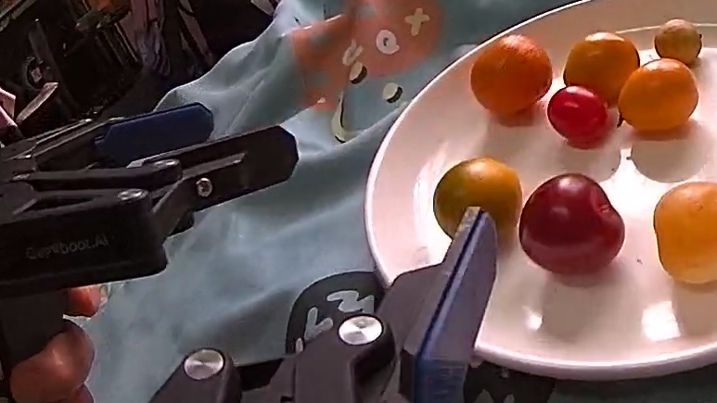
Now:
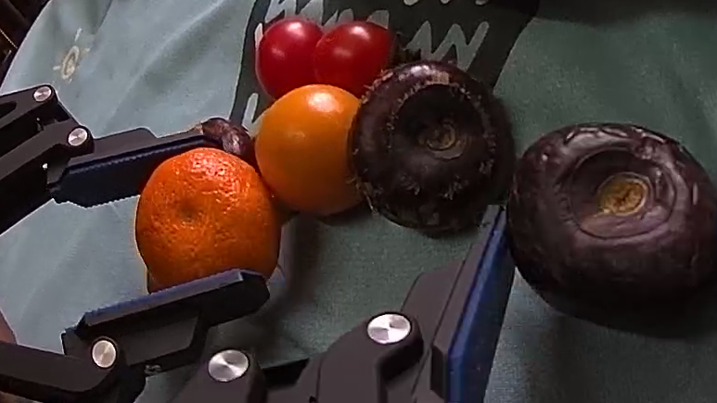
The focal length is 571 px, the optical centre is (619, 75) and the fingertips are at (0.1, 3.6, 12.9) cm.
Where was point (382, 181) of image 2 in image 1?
out of view
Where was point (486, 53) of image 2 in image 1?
out of view
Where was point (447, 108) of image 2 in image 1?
out of view
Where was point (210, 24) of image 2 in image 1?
[250, 320]
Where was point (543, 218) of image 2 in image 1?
out of view
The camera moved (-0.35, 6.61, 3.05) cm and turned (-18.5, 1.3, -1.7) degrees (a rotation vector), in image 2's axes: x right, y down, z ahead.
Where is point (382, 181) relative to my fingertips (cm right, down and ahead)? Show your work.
In image 1: out of view, so can't triangulate
Depth ≈ 12.7 cm
Right of the camera ≈ -5.7 cm
Down from the camera ≈ 2.5 cm
Offset = (right, down, depth) − fingertips = (-5.7, 2.5, 12.7) − (0.1, 3.6, 12.9) = (-5.8, -1.1, -0.2) cm
Between the fingers? no
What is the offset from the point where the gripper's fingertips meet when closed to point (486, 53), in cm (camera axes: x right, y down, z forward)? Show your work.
In image 1: out of view, so can't triangulate
Depth ≈ 16.5 cm
Right of the camera = (x − centre x) × depth ÷ focal length = (486 − 619) × 16.5 ÷ 571 = -3.8 cm
Down from the camera = (y − centre y) × depth ÷ focal length = (53 − 75) × 16.5 ÷ 571 = -0.6 cm
Offset = (right, down, depth) − fingertips = (-3.8, -0.6, 16.5) − (0.1, 3.6, 12.9) = (-3.9, -4.2, 3.6) cm
Between the fingers? no
